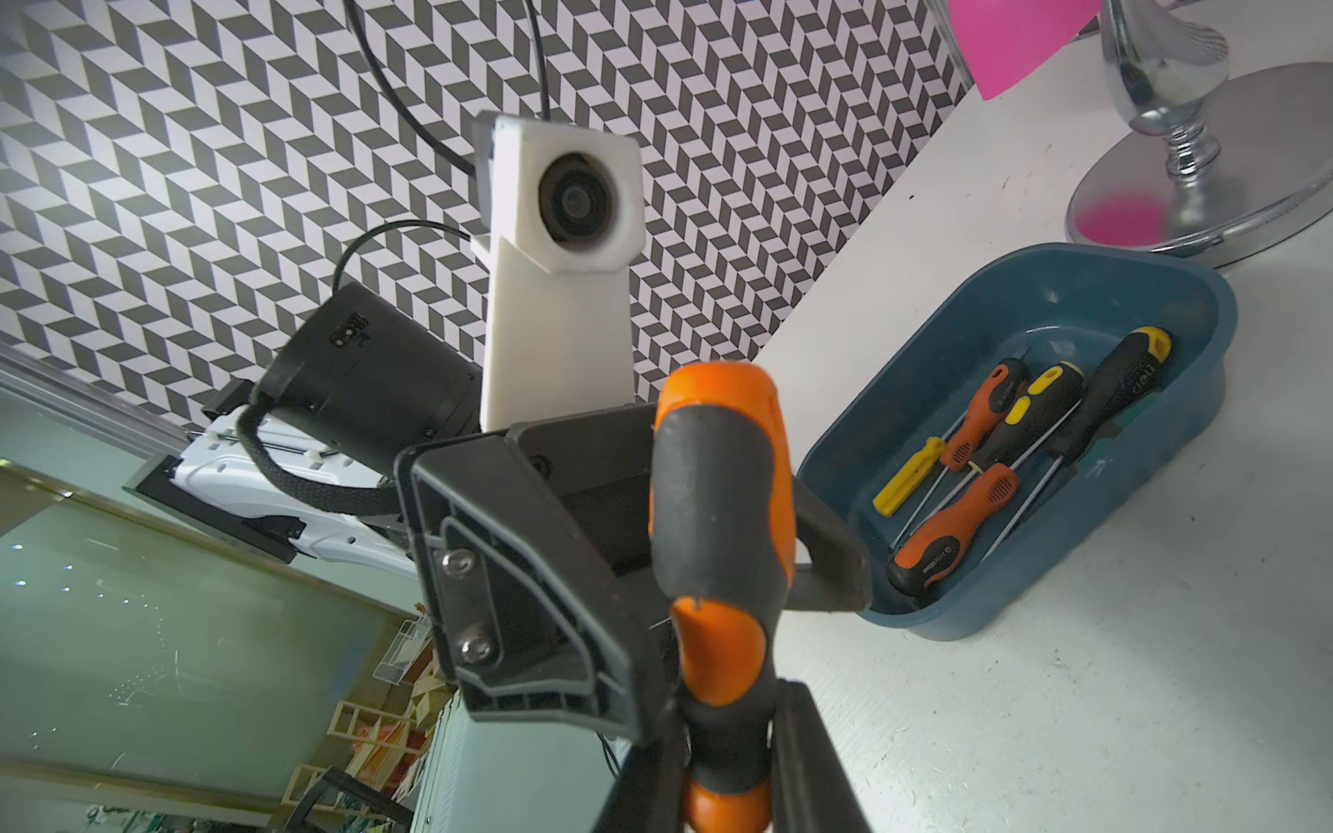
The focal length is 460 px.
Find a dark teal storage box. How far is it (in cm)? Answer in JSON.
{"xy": [1062, 299], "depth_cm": 30.7}
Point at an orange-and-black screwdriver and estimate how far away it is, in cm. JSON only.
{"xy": [729, 785], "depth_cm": 7.1}
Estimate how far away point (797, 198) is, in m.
0.61
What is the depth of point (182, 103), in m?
0.41
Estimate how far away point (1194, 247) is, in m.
0.28
